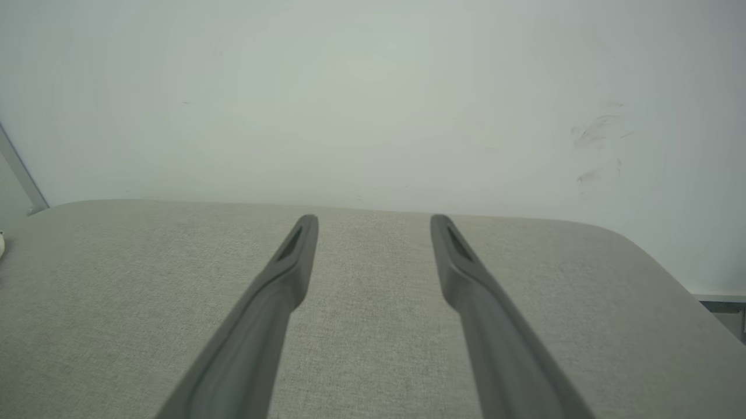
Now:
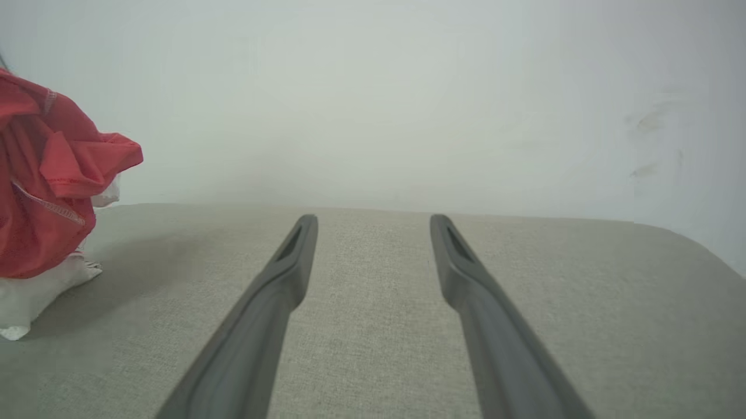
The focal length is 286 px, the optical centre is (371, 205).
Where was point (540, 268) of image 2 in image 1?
[491, 260]
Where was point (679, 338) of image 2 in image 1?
[605, 319]
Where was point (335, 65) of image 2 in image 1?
[308, 68]
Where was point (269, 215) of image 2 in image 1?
[239, 211]
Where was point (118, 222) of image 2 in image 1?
[81, 217]
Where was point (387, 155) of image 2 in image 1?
[357, 157]
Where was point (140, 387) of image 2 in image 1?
[107, 372]
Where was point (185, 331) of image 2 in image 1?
[153, 320]
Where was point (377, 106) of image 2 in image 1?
[349, 109]
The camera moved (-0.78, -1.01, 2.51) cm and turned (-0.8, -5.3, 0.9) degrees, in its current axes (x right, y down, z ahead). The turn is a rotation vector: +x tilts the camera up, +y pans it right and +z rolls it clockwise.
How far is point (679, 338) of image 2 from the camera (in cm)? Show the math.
In image 1: (605, 319)
Lens distortion: too large to triangulate
Depth ~ 24.0 cm
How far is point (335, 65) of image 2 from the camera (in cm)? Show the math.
In image 1: (308, 68)
Lens distortion: small
Corrected for the turn = (308, 68) rotated by (0.8, 5.3, -0.9) degrees = (333, 66)
Disparity in x = 333 - 335 = -2 px, too small to triangulate
Depth ~ 53.1 cm
